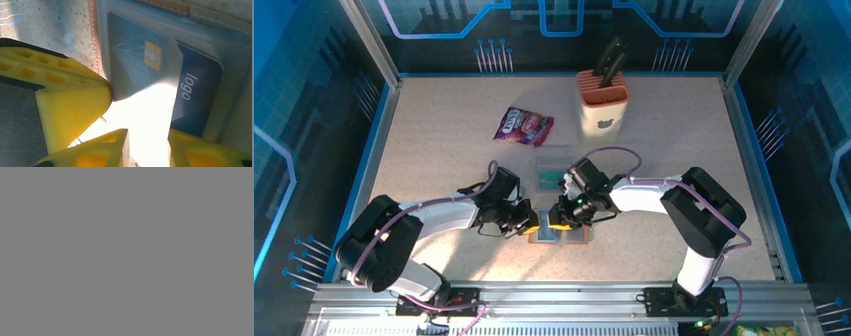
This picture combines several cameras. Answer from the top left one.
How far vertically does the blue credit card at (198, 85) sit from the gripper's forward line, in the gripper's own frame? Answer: Just 3.2 cm up.
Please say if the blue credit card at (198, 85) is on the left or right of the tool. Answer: The answer is right.
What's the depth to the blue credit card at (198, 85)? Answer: Roughly 7.3 cm.
